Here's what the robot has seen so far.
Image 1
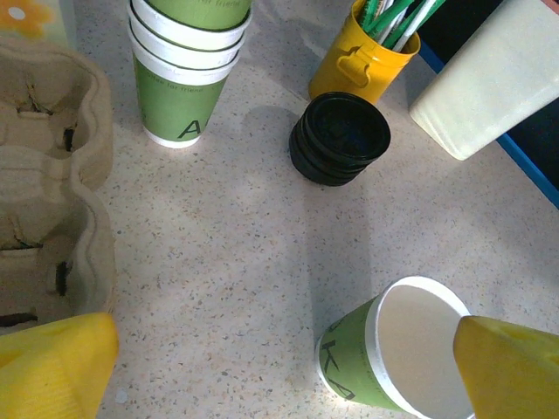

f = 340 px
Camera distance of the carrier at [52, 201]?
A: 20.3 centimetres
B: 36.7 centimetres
A: 20.3 centimetres
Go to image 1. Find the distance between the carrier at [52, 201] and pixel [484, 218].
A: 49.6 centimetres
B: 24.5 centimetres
A: 49.6 centimetres
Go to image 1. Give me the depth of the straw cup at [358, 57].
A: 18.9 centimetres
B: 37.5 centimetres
B: 37.5 centimetres
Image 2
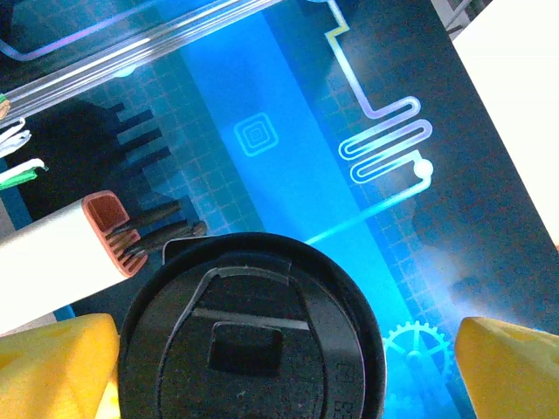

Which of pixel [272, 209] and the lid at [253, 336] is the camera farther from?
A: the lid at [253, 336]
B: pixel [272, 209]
B: pixel [272, 209]
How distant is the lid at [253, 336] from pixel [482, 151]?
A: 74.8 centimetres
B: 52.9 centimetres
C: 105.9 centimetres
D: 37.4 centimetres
A: 74.8 centimetres
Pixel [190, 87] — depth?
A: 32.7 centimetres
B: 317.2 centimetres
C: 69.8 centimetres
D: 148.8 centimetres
C: 69.8 centimetres
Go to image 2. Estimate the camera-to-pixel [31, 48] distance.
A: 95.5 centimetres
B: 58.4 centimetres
B: 58.4 centimetres
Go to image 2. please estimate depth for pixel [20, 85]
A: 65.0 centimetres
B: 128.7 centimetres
A: 65.0 centimetres
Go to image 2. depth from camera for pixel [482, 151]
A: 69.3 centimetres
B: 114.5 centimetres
A: 69.3 centimetres
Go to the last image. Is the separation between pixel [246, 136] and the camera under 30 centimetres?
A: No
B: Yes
A: No
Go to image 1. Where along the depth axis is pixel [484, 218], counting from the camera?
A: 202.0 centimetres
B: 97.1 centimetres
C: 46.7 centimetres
C: 46.7 centimetres
